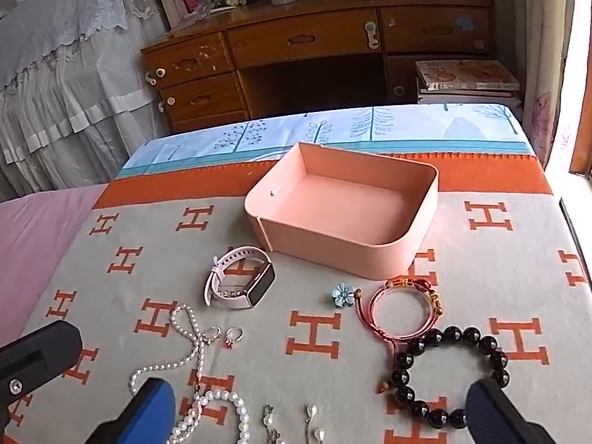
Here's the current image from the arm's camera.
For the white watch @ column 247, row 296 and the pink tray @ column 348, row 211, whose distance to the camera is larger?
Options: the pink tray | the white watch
the pink tray

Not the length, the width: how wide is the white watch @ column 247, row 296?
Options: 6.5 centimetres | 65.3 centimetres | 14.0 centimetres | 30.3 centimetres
6.5 centimetres

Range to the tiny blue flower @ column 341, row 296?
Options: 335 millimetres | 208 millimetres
335 millimetres

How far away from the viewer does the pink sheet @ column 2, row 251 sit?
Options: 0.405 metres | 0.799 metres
0.799 metres

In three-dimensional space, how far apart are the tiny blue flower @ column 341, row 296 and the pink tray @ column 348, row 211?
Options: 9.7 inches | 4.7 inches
4.7 inches

